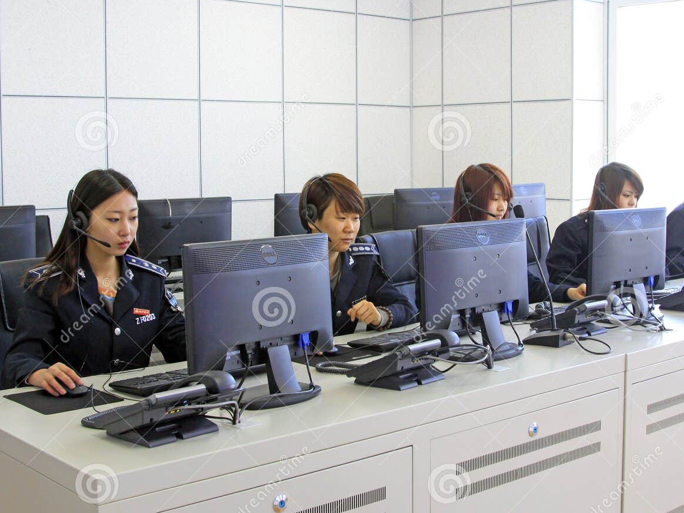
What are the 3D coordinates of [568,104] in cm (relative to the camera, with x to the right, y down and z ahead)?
(152, -102, 597)

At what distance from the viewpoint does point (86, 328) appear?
2.67 meters

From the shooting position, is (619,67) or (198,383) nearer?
(198,383)

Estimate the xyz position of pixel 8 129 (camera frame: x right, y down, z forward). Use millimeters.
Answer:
(-1864, -710, 5057)

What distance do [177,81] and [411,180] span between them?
7.22 feet

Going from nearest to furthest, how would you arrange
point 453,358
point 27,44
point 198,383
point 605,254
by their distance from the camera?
point 198,383 → point 453,358 → point 605,254 → point 27,44

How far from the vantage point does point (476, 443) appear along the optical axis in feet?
7.65

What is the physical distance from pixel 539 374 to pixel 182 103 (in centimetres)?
384

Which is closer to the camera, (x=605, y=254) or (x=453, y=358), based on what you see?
(x=453, y=358)

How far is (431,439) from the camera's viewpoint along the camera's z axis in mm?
2237

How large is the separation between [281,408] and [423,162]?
503cm

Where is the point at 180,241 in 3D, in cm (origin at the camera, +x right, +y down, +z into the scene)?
(-73, -7, 409)

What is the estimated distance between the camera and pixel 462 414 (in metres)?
2.30

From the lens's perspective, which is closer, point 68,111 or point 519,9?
point 68,111

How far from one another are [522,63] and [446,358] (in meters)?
4.08

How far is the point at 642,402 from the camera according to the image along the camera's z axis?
2.77 m

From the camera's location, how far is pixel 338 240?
3124 millimetres

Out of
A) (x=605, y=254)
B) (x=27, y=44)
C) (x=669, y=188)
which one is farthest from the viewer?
(x=669, y=188)

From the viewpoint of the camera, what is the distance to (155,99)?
18.4ft

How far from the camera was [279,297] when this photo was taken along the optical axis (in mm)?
2281

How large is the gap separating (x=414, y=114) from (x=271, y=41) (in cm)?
145

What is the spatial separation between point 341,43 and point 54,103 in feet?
7.32

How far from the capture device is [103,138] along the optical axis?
17.7ft
